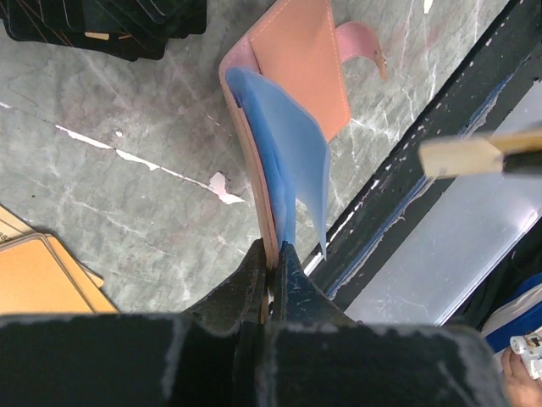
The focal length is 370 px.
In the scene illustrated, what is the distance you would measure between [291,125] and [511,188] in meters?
0.495

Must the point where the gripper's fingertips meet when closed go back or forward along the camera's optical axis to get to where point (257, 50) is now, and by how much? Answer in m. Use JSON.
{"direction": "forward", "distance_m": 0.028}

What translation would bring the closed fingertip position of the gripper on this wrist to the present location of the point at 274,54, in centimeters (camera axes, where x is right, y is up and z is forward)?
(-0.1, 9.2, 3.2)

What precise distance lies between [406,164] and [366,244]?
91 mm

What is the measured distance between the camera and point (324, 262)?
1.128 ft

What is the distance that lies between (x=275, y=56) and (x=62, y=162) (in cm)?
11.2

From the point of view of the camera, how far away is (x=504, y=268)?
0.859 metres

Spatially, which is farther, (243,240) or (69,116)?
(243,240)

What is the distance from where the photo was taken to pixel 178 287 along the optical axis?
0.259 meters

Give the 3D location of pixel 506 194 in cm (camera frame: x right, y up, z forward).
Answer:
(34.0, 1.3, 50.4)

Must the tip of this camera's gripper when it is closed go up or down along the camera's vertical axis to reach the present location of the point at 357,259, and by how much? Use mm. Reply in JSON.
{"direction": "down", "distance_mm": 39}

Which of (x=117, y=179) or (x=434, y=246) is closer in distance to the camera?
(x=117, y=179)

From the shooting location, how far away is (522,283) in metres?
0.922

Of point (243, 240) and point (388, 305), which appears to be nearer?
point (243, 240)

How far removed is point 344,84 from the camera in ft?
0.757

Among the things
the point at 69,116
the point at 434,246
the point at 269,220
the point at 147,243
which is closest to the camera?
the point at 269,220

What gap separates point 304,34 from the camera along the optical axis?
18.3cm

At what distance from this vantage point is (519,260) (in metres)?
0.884

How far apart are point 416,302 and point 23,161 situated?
1.768ft

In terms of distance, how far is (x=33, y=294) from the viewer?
0.640 ft

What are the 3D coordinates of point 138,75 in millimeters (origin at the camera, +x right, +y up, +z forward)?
(-59, 57, 167)

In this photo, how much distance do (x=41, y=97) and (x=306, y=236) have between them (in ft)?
0.679

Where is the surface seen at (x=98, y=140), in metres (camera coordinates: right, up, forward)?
(-0.080, 0.029, 0.174)

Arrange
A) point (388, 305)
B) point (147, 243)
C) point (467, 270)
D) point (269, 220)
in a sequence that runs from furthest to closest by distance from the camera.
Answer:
point (467, 270), point (388, 305), point (147, 243), point (269, 220)

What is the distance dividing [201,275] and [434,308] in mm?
513

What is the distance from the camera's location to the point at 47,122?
0.159 meters

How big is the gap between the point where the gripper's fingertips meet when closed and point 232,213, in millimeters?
101
